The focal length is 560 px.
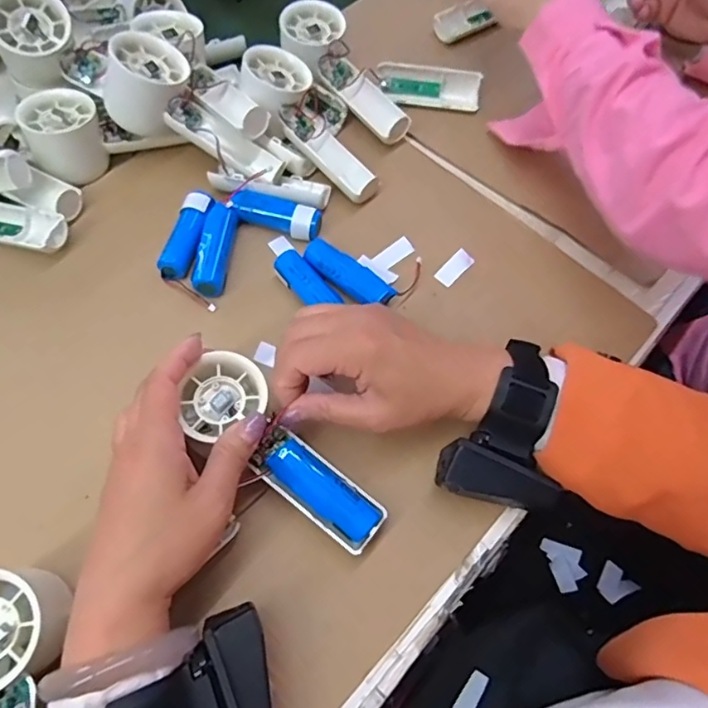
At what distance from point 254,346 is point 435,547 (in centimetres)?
18.5

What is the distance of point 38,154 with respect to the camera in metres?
0.443

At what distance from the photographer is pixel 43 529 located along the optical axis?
34.5 centimetres

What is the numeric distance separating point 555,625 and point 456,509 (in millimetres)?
131

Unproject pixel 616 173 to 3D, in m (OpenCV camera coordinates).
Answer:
(0.172, -0.118, 0.367)

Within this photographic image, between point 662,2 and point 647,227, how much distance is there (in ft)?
1.018

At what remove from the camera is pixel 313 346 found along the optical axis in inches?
12.62

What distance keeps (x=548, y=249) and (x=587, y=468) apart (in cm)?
20.4

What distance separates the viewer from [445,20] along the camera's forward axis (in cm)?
55.8

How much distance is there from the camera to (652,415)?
0.323 meters

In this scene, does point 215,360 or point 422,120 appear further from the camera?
point 422,120

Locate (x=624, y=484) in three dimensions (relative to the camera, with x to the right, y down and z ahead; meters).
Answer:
(0.160, 0.077, 0.330)

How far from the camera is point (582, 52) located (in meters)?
0.397

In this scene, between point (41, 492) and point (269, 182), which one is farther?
point (269, 182)

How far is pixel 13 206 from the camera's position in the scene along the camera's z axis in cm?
43.5

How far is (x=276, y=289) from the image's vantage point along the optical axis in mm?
424

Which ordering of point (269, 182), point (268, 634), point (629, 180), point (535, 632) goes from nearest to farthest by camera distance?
point (268, 634) → point (629, 180) → point (535, 632) → point (269, 182)

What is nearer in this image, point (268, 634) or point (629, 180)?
point (268, 634)

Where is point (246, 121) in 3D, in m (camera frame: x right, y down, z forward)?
(-0.083, -0.180, 0.432)

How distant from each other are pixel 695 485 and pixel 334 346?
0.219 metres

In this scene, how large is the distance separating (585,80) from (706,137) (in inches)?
3.81

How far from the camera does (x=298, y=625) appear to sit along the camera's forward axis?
33.2 cm

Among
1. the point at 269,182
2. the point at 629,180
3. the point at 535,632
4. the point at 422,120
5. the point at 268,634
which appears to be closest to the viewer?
the point at 268,634
